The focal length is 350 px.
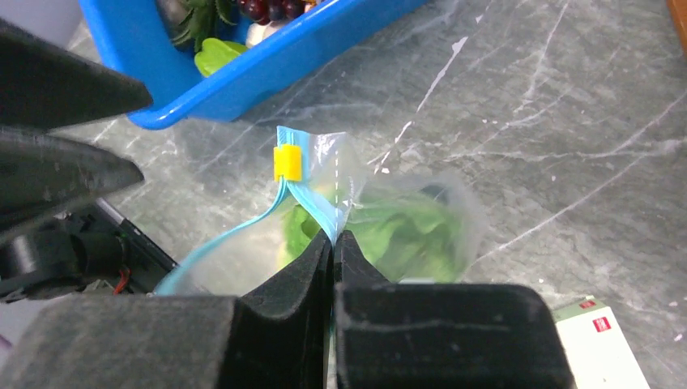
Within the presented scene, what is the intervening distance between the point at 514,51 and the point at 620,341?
30.4cm

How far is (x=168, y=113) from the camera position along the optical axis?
1.079 ft

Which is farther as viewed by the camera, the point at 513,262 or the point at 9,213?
the point at 513,262

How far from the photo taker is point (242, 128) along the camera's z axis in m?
0.452

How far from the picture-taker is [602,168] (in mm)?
357

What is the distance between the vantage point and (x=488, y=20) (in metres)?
0.390

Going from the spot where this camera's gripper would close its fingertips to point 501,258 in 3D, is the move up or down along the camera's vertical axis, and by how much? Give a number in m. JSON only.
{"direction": "down", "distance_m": 0.052}

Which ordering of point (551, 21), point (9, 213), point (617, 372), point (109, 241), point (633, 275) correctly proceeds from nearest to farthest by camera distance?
point (9, 213), point (617, 372), point (633, 275), point (551, 21), point (109, 241)

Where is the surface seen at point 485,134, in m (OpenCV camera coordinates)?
(0.149, -0.063, 0.384)

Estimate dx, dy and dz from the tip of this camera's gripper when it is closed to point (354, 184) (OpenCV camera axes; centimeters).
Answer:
(0.8, -2.2, 0.4)

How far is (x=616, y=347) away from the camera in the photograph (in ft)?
1.036

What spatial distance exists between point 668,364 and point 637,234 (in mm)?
125

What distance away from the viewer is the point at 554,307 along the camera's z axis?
0.360 m

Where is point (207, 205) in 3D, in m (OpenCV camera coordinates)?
(-0.185, 0.016, 0.457)

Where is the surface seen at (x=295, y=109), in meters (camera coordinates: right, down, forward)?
(-0.068, -0.104, 0.436)

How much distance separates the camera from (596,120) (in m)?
0.360

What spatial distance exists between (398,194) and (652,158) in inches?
10.08

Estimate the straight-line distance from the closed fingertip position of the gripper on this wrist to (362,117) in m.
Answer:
0.289

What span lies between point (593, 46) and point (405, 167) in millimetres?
232

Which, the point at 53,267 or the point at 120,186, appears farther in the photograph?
the point at 53,267

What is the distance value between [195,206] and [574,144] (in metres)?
0.453

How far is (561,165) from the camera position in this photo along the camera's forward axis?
0.366m

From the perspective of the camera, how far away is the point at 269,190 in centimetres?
43.8

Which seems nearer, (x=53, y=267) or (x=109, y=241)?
(x=53, y=267)

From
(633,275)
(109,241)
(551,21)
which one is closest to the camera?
(633,275)

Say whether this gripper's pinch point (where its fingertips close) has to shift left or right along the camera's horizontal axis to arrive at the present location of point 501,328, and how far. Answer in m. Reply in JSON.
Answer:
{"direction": "right", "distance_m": 0.019}

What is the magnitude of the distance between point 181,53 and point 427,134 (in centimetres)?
32.7
